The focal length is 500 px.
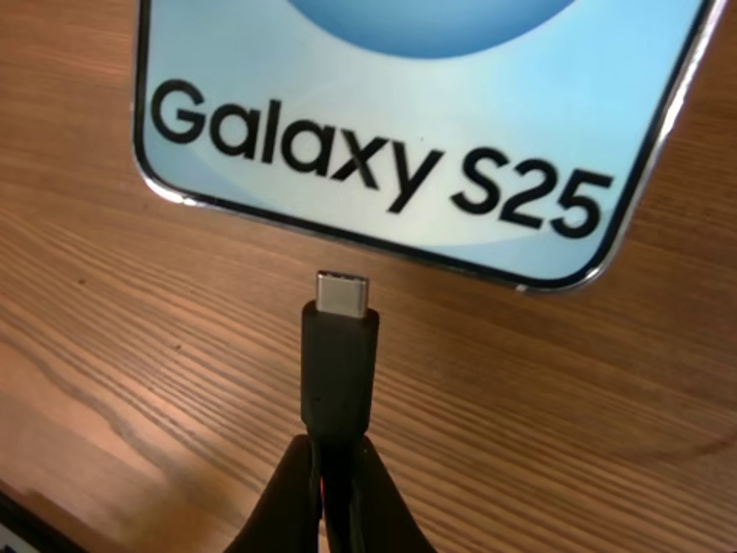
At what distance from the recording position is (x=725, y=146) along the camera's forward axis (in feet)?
0.830

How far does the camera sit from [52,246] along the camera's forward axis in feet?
1.255

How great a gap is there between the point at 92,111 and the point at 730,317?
43.4 cm

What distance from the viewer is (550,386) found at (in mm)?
274

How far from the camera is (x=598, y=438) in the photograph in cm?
26.7

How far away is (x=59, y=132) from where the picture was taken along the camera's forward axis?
0.382 m

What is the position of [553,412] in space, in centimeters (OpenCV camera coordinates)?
(9.8, 7.3, 27.4)

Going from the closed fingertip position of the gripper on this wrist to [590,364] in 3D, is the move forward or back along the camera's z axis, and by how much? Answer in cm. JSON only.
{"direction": "forward", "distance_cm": 17.4}

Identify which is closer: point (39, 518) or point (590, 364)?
point (590, 364)

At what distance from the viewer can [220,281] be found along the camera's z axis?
1.099 feet

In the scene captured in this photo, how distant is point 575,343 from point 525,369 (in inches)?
1.13

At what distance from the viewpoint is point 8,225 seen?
398 millimetres

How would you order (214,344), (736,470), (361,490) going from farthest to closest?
1. (214,344)
2. (736,470)
3. (361,490)

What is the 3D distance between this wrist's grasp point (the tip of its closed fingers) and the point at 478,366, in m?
0.203

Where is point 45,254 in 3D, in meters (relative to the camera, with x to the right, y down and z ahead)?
(-0.263, -0.018, 0.385)

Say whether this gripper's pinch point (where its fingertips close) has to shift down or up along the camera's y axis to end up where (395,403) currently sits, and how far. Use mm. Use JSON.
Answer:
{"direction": "down", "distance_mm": 41}

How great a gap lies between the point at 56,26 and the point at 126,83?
0.313 feet

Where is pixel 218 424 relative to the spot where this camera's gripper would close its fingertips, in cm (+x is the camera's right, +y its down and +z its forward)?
(-9.6, 6.7, 24.1)

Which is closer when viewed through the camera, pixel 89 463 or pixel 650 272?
pixel 650 272

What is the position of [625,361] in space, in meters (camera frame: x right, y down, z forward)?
(0.131, 0.044, 0.264)

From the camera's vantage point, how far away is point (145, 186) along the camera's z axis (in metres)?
0.355

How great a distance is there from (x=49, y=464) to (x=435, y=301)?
342 millimetres

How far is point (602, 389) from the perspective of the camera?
267 millimetres

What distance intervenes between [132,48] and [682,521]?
457mm

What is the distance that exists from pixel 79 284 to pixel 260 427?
187 mm

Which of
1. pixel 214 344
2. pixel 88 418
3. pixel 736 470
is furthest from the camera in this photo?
pixel 88 418

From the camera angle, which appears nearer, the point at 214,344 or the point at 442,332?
the point at 442,332
